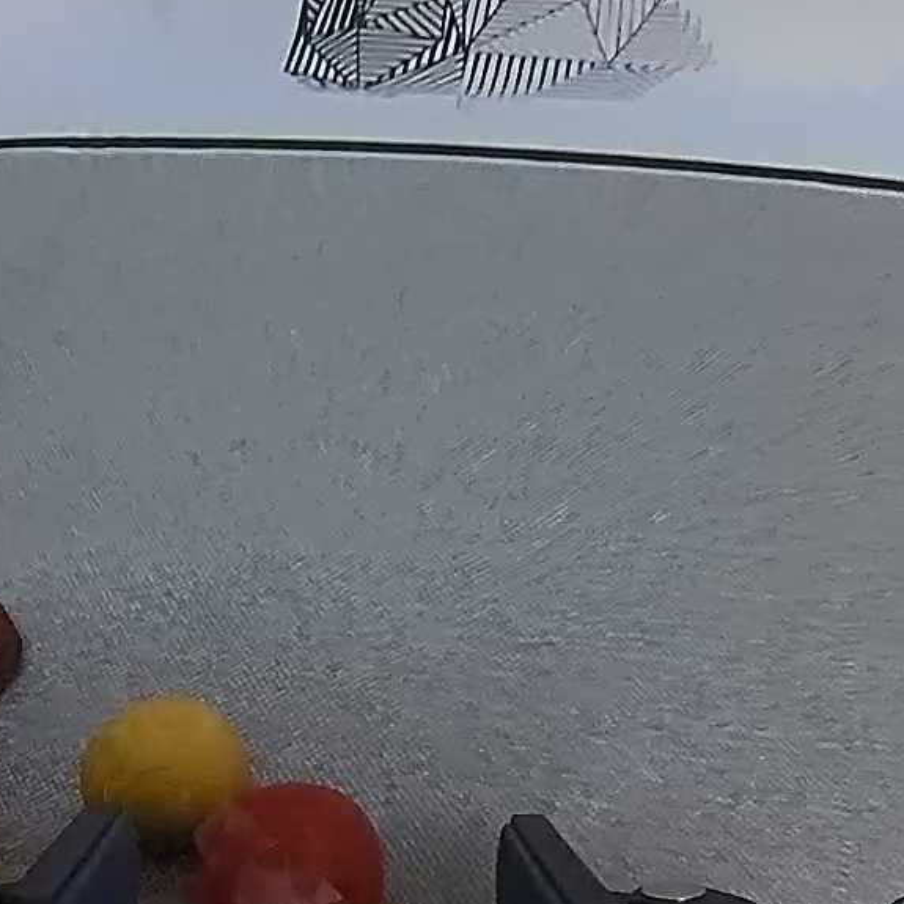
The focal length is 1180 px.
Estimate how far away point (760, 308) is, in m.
0.248
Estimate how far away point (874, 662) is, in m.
0.194
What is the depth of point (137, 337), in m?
0.274
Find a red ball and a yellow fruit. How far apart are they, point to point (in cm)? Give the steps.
Red ball: pixel (290, 879), depth ~ 16.6 cm
Yellow fruit: pixel (167, 758), depth ~ 18.5 cm
Gap across the image ~ 2.5 cm
Depth gap = 18.5 - 16.6 = 1.9 cm
Straight-line distance = sqrt(gap across the image**2 + depth gap**2) = sqrt(2.5**2 + 1.9**2) = 3.1 cm
